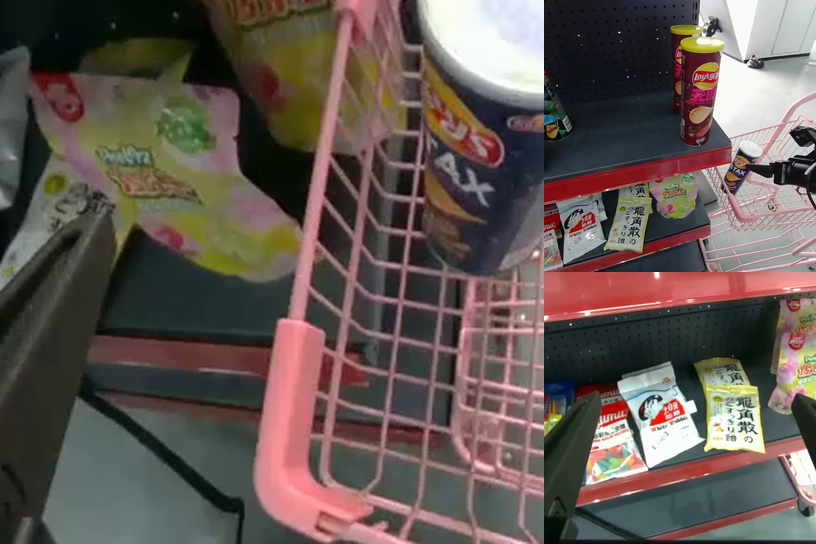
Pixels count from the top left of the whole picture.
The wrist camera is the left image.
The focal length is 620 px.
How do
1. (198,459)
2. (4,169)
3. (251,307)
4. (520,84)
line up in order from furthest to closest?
(198,459) → (4,169) → (251,307) → (520,84)

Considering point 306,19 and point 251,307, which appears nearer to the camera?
point 306,19

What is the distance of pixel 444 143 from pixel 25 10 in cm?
52.3

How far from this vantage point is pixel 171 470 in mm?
1122

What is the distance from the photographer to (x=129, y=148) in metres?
0.396

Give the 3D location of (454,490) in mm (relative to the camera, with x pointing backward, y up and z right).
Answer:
(-906, -318, 266)

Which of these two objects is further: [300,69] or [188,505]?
[188,505]

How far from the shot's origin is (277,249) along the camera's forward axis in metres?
0.460

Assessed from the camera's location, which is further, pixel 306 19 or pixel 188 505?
pixel 188 505

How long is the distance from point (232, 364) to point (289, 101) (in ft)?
0.735

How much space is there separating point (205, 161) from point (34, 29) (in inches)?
14.91

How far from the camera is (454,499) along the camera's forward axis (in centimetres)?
90.2

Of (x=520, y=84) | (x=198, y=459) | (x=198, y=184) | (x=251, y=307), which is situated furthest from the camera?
(x=198, y=459)

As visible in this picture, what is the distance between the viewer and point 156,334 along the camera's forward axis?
0.549 m

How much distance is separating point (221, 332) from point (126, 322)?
9.5 cm

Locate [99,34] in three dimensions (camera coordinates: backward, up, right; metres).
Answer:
(-0.617, 0.234, -0.170)

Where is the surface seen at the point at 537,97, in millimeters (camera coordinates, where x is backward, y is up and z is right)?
(-167, 48, 73)

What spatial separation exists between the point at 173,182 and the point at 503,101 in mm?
264

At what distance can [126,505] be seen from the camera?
1.145 metres

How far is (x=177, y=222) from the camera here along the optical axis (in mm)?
459

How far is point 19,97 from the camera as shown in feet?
2.195

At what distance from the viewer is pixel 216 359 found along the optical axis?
1.767ft

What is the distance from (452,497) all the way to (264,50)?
72.1cm
